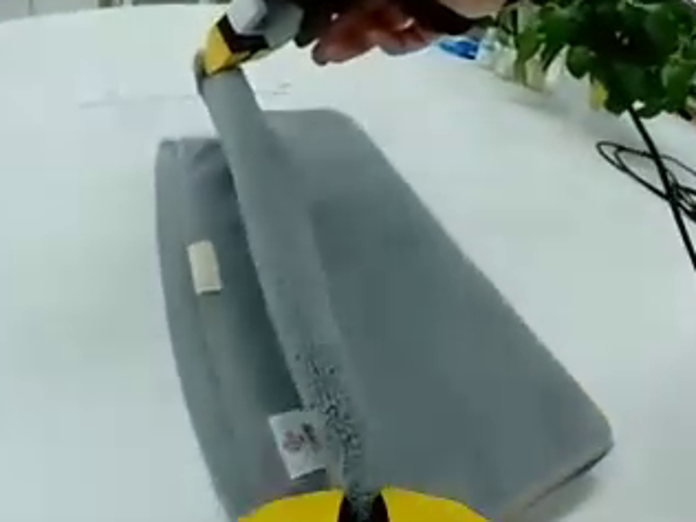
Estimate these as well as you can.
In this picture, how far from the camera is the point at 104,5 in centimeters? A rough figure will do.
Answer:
208 cm
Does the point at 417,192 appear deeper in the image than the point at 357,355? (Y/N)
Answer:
Y
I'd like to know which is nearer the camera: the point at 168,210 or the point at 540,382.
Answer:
the point at 540,382
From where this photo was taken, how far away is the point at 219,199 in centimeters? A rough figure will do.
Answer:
32 cm
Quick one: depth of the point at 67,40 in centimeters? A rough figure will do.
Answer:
61 cm
